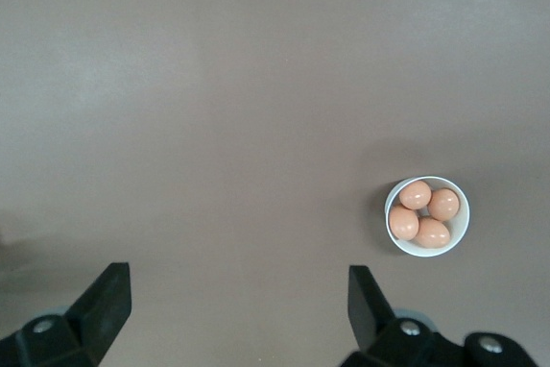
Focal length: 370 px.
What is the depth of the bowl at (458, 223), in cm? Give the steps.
Real span ≈ 11.5 cm
Edges: (427, 176), (427, 256)
Span in the image = 256 - 176 = 80 px
Distance = focal length × real span / span in the image = 370 × 11.5 / 80 = 53.2 cm
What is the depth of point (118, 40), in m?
0.54
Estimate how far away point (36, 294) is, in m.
0.60
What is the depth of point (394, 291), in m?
0.58
